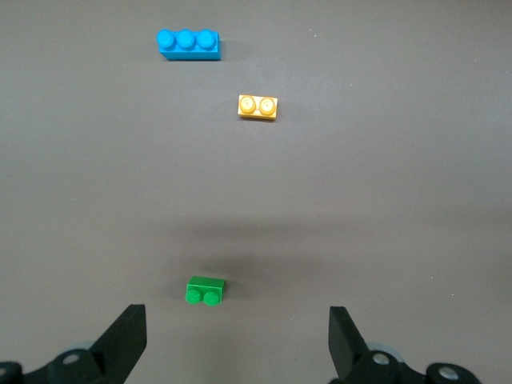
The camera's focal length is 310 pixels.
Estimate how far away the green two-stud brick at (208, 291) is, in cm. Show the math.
Actual span ≈ 6.5 cm
Edge pixels: (186, 289), (223, 293)
Span in the image = √((223 - 186)² + (293 - 289)²) = 37 px
Distance from the camera = focal length × actual span / span in the image = 310 × 6.5 / 37 = 54.5 cm
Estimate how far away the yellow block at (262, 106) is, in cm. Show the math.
Actual span ≈ 5.9 cm
Edge pixels: (239, 105), (276, 108)
Span in the image = √((276 - 239)² + (108 - 105)²) = 37 px
Distance from the camera = focal length × actual span / span in the image = 310 × 5.9 / 37 = 49.4 cm
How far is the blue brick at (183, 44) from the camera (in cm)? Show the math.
Actual span ≈ 9.4 cm
Edge pixels: (158, 44), (220, 44)
Span in the image = 220 - 158 = 62 px
Distance from the camera = focal length × actual span / span in the image = 310 × 9.4 / 62 = 47.0 cm
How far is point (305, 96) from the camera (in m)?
0.532
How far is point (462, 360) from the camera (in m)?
0.604
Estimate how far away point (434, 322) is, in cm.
59.2
